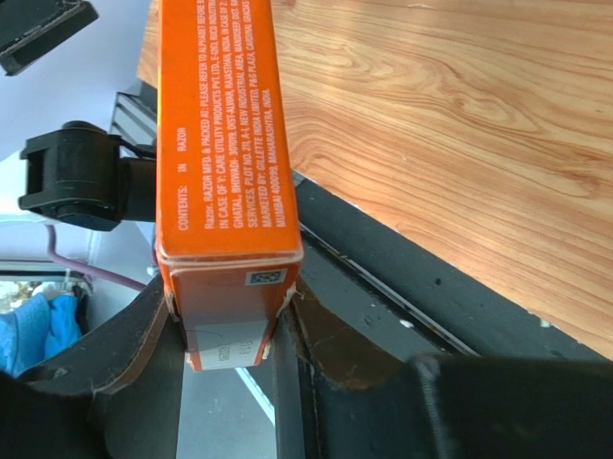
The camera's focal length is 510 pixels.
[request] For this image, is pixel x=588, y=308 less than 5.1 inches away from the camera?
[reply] nope
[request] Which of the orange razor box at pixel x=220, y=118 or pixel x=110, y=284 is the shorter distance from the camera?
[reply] the orange razor box at pixel x=220, y=118
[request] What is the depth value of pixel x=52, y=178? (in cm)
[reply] roughly 40.5 centimeters
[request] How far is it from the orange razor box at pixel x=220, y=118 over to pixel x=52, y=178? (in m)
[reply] roughly 0.372 meters
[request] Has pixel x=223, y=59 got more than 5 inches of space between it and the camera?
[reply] nope
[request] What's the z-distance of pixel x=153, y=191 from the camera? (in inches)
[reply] roughly 18.4 inches
